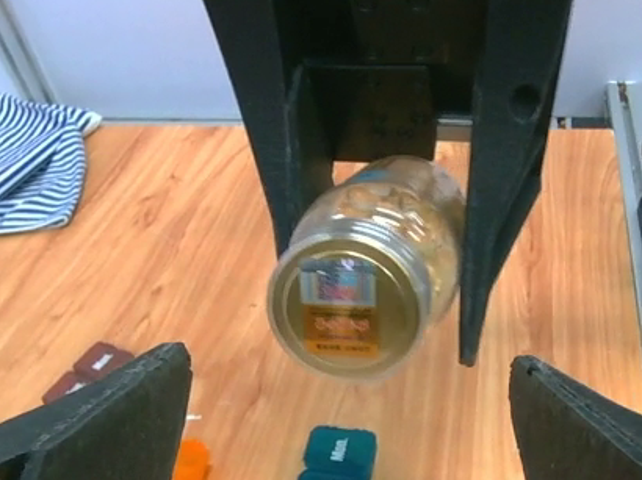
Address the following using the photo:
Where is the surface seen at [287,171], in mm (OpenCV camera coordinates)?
(-10, -21, 188)

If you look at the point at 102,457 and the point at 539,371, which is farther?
the point at 539,371

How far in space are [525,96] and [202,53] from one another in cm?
66.4

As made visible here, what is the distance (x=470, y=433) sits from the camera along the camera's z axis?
362 millimetres

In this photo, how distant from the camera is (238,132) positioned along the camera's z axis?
0.695m

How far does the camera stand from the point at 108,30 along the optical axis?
781 millimetres

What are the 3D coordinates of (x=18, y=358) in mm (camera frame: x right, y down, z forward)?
(-233, 92, 470)

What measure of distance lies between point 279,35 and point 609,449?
0.136m

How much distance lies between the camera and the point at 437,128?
8.81 inches

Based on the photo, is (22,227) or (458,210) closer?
(458,210)

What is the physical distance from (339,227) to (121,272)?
0.425m

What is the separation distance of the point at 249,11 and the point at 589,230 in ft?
1.302

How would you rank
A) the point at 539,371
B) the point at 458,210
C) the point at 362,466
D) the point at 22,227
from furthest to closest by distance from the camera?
1. the point at 22,227
2. the point at 362,466
3. the point at 458,210
4. the point at 539,371

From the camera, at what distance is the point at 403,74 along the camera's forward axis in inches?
7.80

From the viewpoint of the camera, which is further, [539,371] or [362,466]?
[362,466]

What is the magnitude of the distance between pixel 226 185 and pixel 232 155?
54 mm

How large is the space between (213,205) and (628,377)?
38.7 centimetres

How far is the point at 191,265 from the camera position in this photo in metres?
0.528

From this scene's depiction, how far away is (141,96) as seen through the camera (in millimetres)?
834

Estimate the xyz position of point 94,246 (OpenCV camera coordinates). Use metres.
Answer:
(-0.207, 0.006, 0.569)

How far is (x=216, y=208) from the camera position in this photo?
586mm

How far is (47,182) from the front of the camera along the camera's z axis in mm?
647

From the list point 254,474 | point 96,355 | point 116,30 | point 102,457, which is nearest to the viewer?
point 102,457
